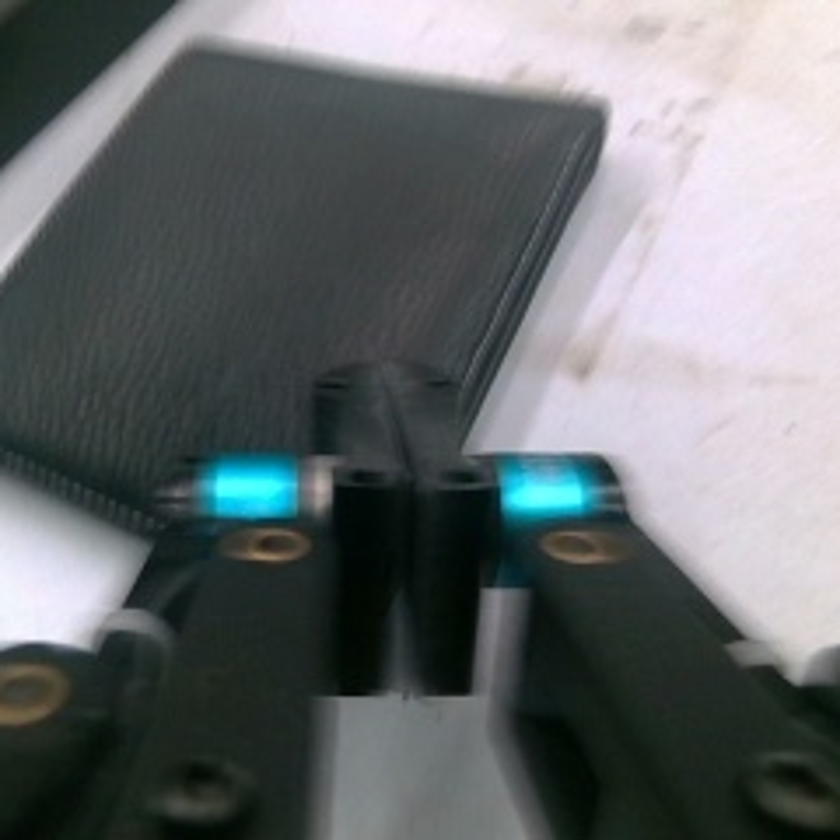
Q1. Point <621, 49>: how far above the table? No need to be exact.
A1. About 0 cm

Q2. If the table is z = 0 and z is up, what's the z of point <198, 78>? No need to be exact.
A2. About 2 cm

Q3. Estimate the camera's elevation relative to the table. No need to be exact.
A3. About 11 cm

